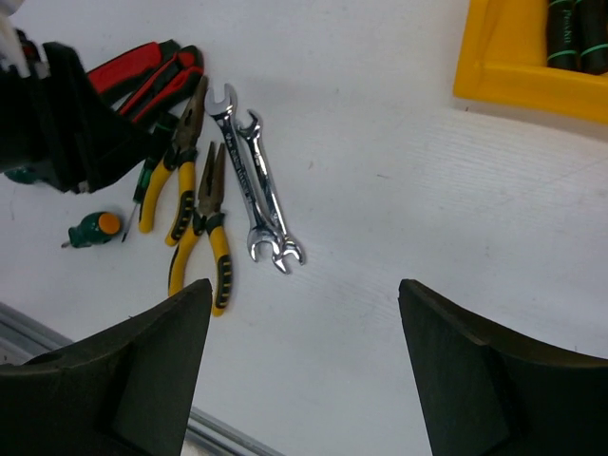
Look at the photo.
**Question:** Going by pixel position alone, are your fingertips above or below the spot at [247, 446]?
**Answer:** Above.

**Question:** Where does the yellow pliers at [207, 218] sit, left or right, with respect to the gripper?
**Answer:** Left.

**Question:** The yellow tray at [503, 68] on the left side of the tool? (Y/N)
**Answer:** N.

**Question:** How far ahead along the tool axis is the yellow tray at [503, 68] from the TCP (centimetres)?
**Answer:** Roughly 14 cm.

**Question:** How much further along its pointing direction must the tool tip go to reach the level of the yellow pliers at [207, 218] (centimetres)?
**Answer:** Roughly 16 cm.

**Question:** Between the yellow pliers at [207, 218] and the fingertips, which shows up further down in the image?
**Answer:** The fingertips.

